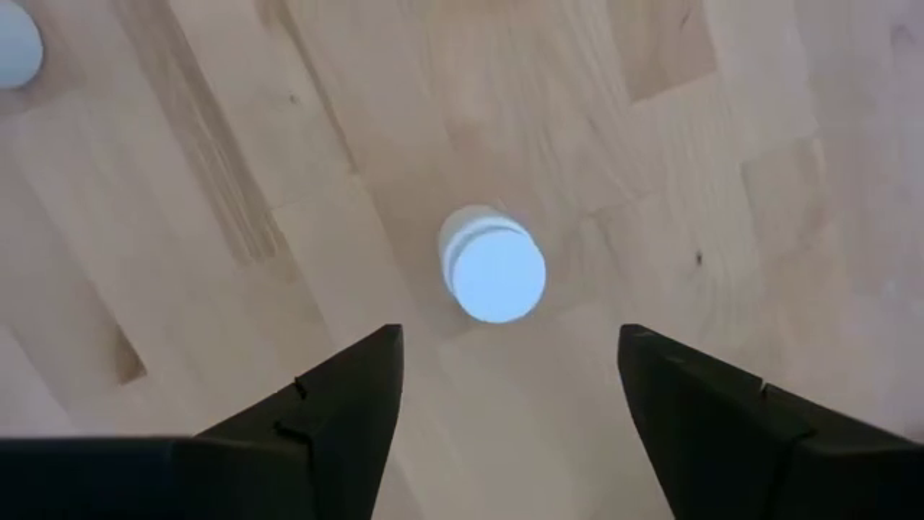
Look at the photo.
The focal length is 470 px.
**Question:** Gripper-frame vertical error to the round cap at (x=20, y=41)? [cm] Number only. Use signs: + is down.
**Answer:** -7.4

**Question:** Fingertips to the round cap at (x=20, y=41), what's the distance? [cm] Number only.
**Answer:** 24.3

